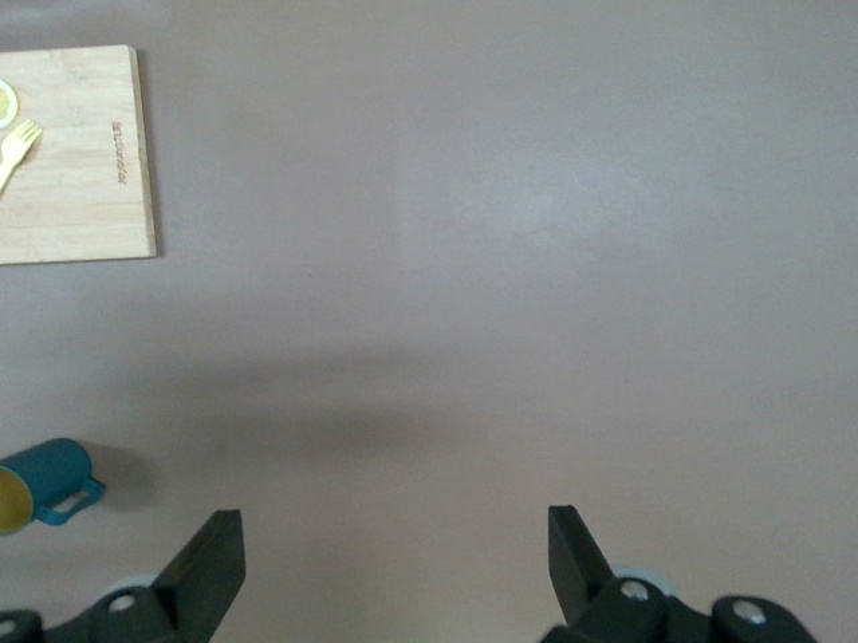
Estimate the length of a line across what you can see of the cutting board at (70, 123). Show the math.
True size ~ 23.5 cm
Edge pixels: (67, 49), (78, 259)
Size in the image = sqrt((78 - 67)**2 + (259 - 49)**2) = 210 px
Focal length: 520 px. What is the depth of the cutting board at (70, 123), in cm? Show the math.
Distance from the camera = focal length * true size / size in the image = 520 * 23.5 / 210 = 58.2 cm
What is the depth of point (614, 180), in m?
0.57
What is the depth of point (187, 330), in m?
0.63
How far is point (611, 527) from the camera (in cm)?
62.5
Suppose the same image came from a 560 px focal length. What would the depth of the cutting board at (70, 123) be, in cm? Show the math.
Distance from the camera = focal length * true size / size in the image = 560 * 23.5 / 210 = 62.7 cm
